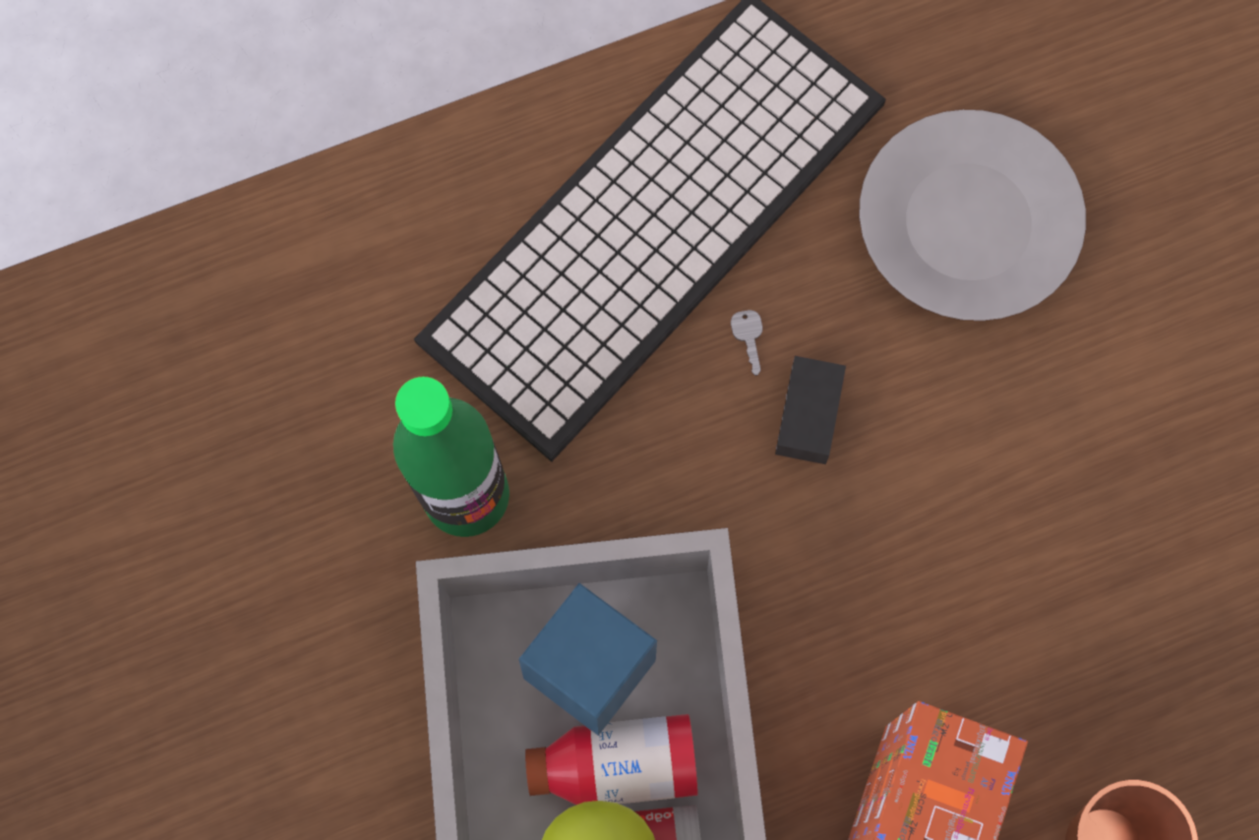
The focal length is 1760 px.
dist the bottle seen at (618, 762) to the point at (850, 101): 0.5 metres
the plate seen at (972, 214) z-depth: 1.3 metres
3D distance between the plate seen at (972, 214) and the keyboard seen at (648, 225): 0.2 metres
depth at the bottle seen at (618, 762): 1.1 metres
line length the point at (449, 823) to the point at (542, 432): 0.3 metres
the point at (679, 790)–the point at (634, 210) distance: 0.4 metres
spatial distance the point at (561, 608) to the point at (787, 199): 0.4 metres
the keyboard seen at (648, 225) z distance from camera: 1.2 metres
